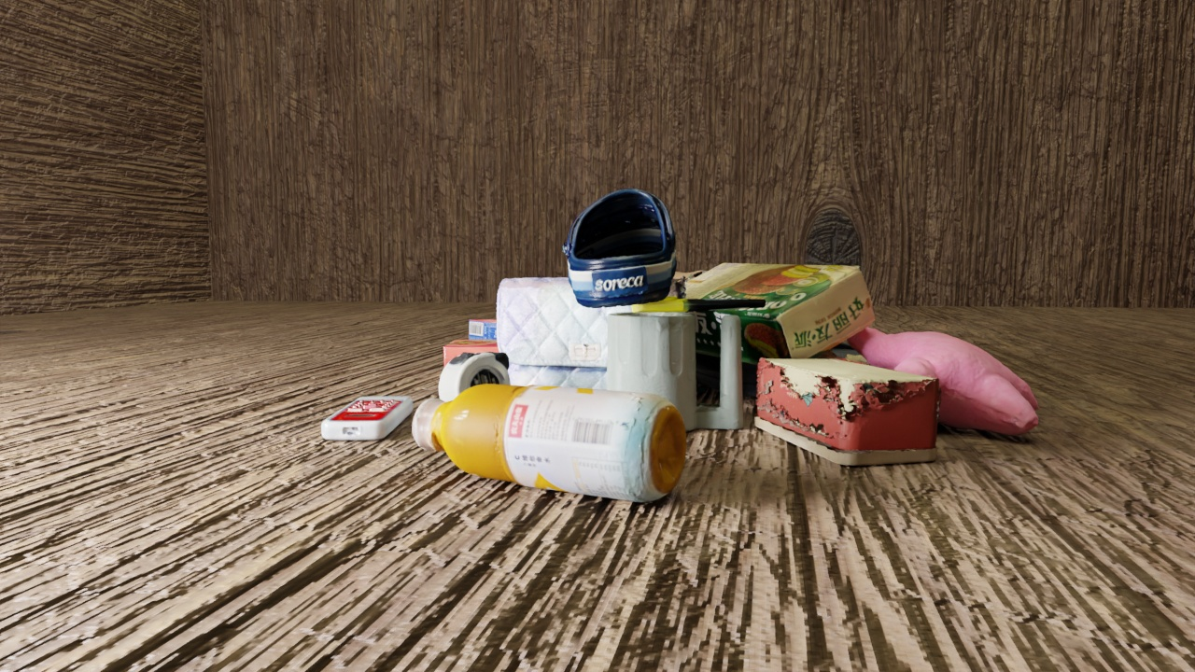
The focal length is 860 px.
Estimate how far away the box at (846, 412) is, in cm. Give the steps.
Edge pixels: (755, 407), (937, 418)
Physical size ≈ 14.9 cm
Size in pixels = √((937 - 755)² + (418 - 407)²) = 182 px
Distance from the camera = focal length × physical size / size in pixels = 860 × 14.9 / 182 = 70.4 cm
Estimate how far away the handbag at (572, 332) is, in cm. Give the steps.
Edge pixels: (495, 311), (632, 311)
Physical size ≈ 14.2 cm
Size in pixels = 632 - 495 = 137 px
Distance from the camera = focal length × physical size / size in pixels = 860 × 14.2 / 137 = 89.1 cm
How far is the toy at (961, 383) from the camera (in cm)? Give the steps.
Edge pixels: (870, 327), (1005, 435)
Physical size ≈ 15.8 cm
Size in pixels = √((1005 - 870)² + (435 - 327)²) = 173 px
Distance from the camera = focal length × physical size / size in pixels = 860 × 15.8 / 173 = 78.5 cm
